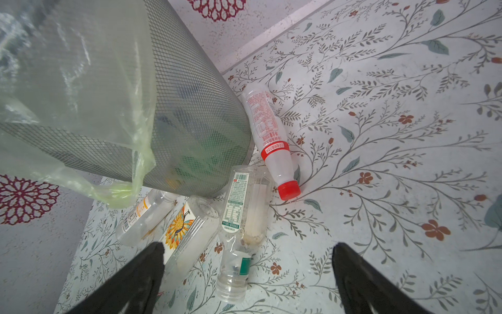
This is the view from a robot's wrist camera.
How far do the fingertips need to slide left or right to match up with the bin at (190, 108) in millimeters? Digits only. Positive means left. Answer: 71
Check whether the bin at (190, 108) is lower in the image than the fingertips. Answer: no
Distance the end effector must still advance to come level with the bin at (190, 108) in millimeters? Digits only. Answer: 159
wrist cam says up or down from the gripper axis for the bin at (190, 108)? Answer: up
